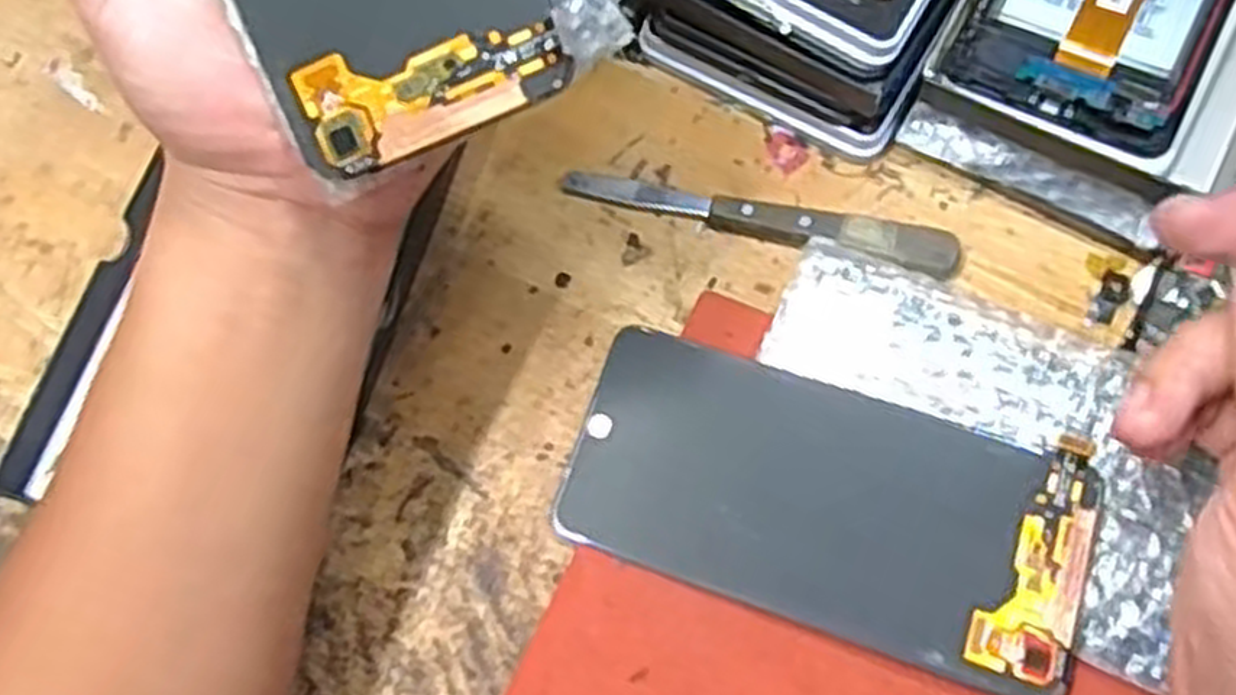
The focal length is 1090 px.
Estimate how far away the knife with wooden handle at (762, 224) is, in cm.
38.1
